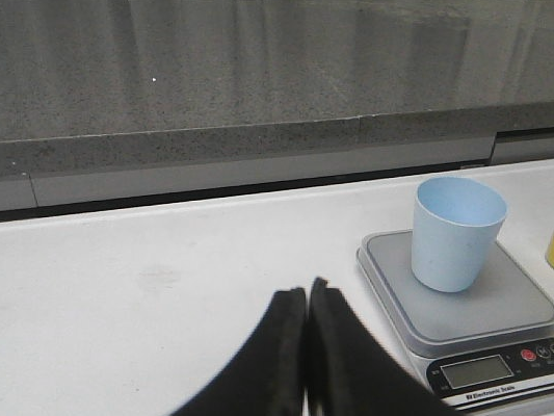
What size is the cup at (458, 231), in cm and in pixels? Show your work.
Real span: about 9.9 cm
Endpoints: (454, 291), (462, 178)
Span in the image = sqrt((462 - 454)^2 + (291 - 178)^2) = 113 px
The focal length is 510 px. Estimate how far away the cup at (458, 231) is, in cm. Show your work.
Depth = focal length * real span / span in the image = 510 * 9.9 / 113 = 44.7 cm
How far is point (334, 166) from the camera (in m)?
0.658
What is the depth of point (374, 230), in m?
0.584
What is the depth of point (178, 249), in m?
0.539
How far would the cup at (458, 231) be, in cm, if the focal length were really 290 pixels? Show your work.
Depth = focal length * real span / span in the image = 290 * 9.9 / 113 = 25.4 cm
